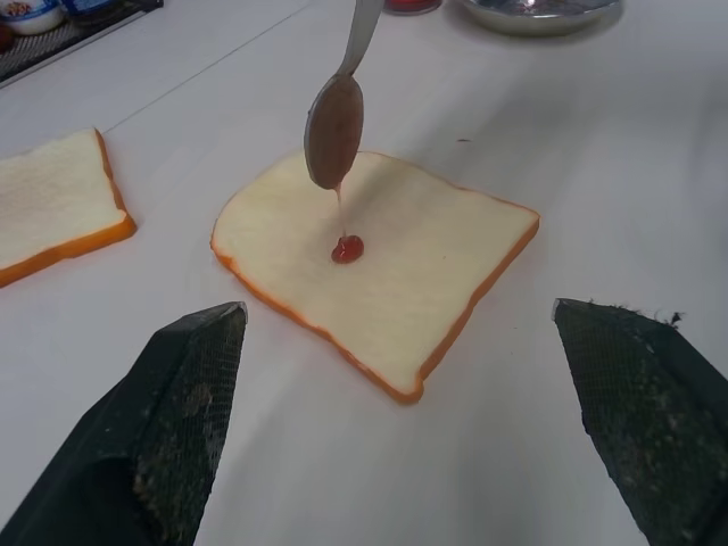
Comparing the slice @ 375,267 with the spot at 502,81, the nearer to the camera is the slice @ 375,267.
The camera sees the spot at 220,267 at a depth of 22.3 centimeters.
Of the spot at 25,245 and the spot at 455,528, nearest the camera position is the spot at 455,528.
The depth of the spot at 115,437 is 5.8 centimeters.
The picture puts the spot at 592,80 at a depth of 29.4 centimeters.
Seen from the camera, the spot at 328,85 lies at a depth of 14.6 centimeters.
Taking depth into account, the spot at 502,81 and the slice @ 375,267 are 18.8 centimeters apart.
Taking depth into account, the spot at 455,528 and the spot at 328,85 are 14.6 centimeters apart.
